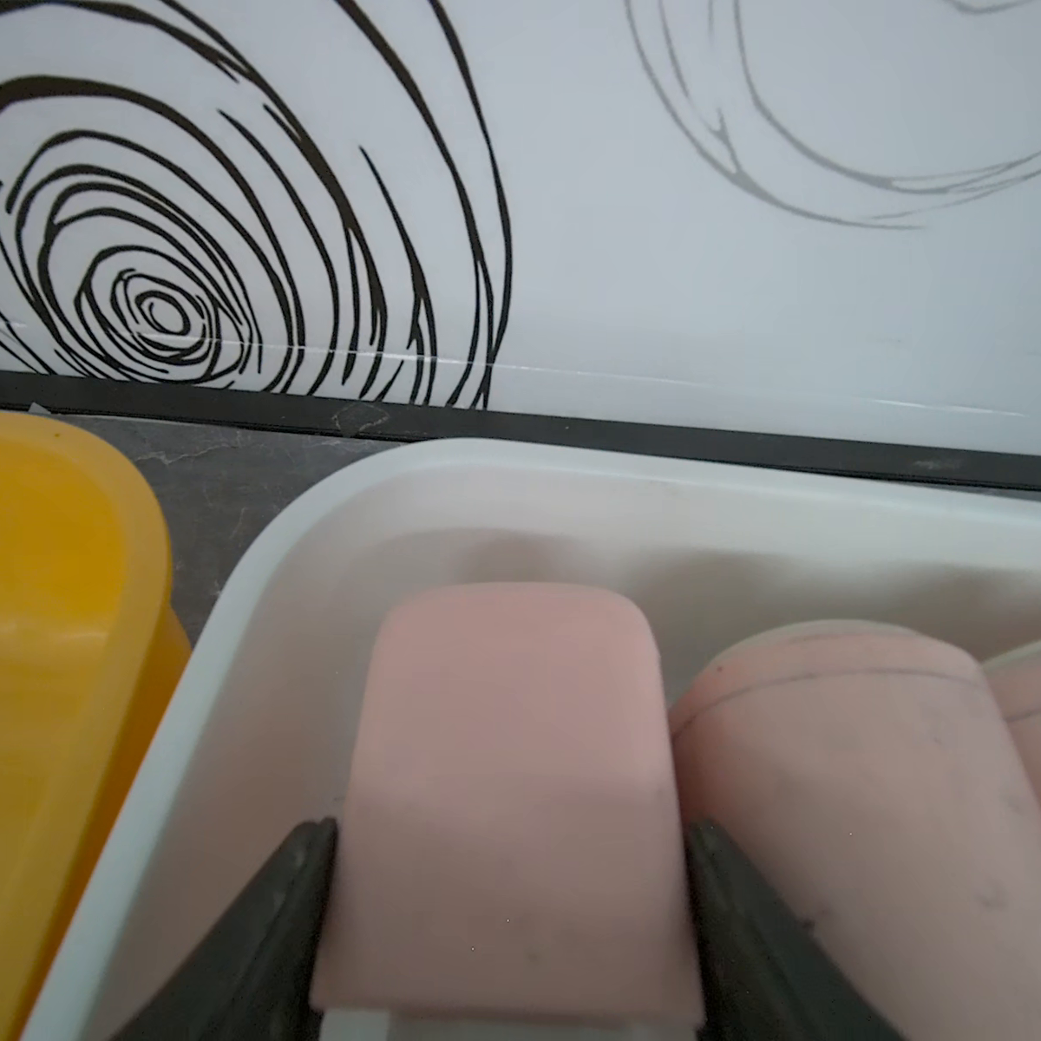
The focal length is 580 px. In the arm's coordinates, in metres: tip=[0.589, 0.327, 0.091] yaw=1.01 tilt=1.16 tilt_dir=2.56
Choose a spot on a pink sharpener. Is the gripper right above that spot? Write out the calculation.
Pink sharpener: at (503, 703)
Going straight down, the gripper lands at: (509, 849)
Offset right in the image: about -0.002 m
Offset up in the image: about 0.014 m
Image right, in the arm's axes = (cos(yaw), sin(yaw)) = (cos(1.01), sin(1.01)) = (0.532, 0.847)
Image up, in the arm's axes = (-sin(yaw), cos(yaw)) = (-0.847, 0.532)
Move = offset right * image right + offset up * image up = -0.002 * (0.532, 0.847) + 0.014 * (-0.847, 0.532) = (-0.013, 0.006) m
New position = tip + move = (0.589, 0.327) + (-0.013, 0.006) = (0.576, 0.333) m
Length of the move = sqrt((-0.013)^2 + 0.006^2) = 0.014 m
Lined up (within 0.02 m)? 0.014 < 0.02, so yes
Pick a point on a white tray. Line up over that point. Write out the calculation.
White tray: at (249, 631)
Going straight down, the gripper lands at: (509, 849)
Offset right in the image: about -0.051 m
Offset up in the image: about 0.034 m
Image right, in the arm's axes = (cos(yaw), sin(yaw)) = (cos(1.01), sin(1.01)) = (0.532, 0.847)
Image up, in the arm's axes = (-sin(yaw), cos(yaw)) = (-0.847, 0.532)
Move = offset right * image right + offset up * image up = -0.051 * (0.532, 0.847) + 0.034 * (-0.847, 0.532) = (-0.056, -0.025) m
New position = tip + move = (0.589, 0.327) + (-0.056, -0.025) = (0.533, 0.302) m
Length of the move = sqrt((-0.056)^2 + (-0.025)^2) = 0.061 m
Lined up before moving (within 0.02 m)? 0.061 >= 0.02, so no
